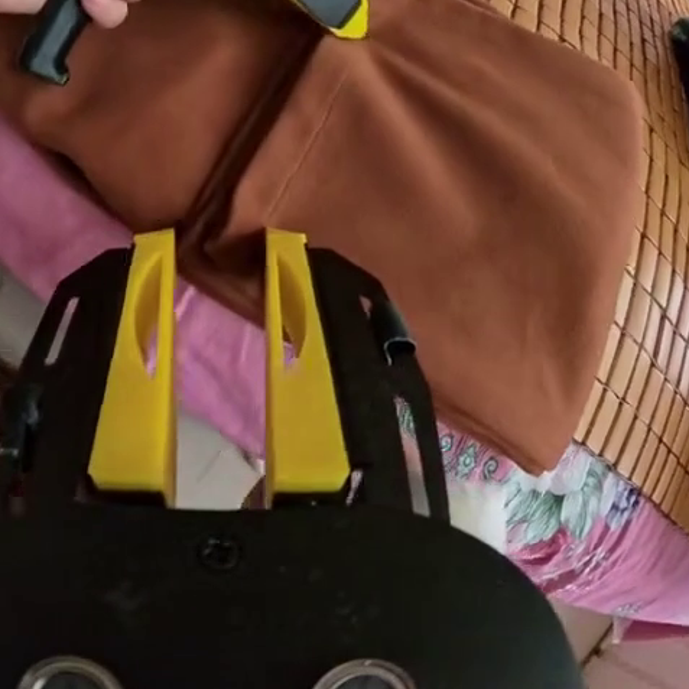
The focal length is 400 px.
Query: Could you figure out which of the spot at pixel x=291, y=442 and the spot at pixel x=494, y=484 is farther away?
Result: the spot at pixel x=494, y=484
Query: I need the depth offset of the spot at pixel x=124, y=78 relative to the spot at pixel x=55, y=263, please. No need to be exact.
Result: -1 inch
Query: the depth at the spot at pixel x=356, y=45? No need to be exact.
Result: 6 inches
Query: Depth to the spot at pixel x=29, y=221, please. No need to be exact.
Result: 6 inches
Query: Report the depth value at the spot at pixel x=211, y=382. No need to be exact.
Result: 7 inches
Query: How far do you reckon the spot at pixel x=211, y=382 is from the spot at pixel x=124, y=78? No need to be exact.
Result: 6 inches
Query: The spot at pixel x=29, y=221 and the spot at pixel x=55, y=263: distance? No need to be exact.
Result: 1 inch
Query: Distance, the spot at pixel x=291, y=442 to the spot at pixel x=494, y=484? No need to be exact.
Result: 7 inches
